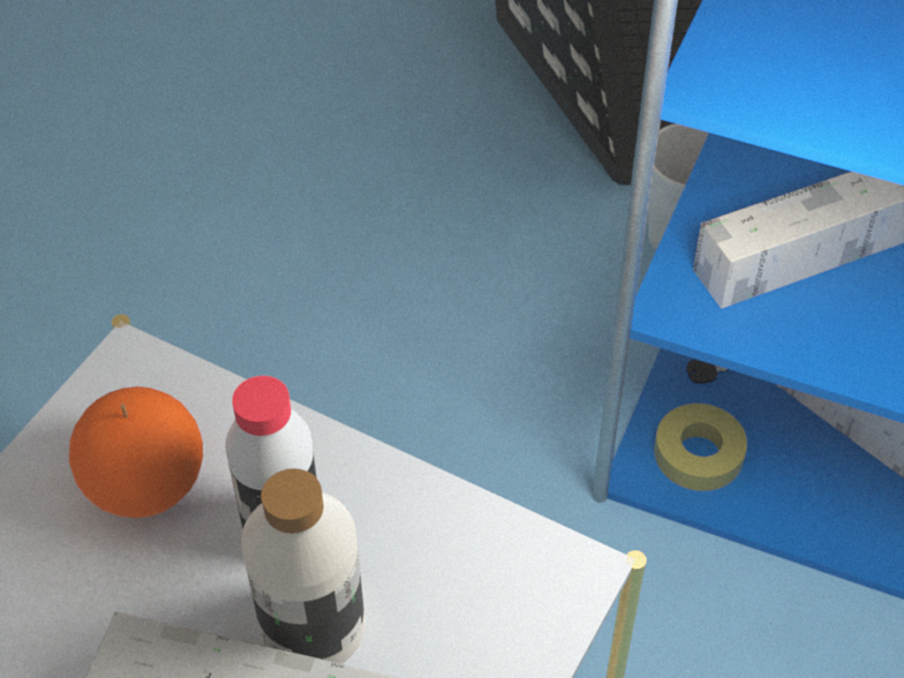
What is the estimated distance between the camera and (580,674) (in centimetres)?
104.2

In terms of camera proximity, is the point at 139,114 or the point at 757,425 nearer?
the point at 757,425

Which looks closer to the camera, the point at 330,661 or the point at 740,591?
the point at 330,661

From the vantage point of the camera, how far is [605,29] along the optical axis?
1.463m

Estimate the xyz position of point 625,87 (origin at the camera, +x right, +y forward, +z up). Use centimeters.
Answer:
(16.5, 140.9, 23.9)

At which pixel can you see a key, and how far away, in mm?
(703, 372), 1193 mm

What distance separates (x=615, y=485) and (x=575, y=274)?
22.2cm

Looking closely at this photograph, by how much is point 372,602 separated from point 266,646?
81mm

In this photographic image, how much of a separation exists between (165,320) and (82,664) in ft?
1.534

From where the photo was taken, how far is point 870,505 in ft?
3.666

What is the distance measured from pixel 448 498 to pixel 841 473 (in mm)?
388

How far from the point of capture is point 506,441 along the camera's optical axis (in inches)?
45.93

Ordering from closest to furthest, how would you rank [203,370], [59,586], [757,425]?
[59,586] < [203,370] < [757,425]

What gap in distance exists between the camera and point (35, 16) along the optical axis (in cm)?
149.8

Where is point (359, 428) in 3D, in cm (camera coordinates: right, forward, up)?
(-7.3, 117.5, -7.1)

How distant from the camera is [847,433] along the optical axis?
3.785 ft

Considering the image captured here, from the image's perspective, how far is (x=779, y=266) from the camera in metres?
0.976

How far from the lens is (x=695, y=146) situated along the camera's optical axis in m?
1.265
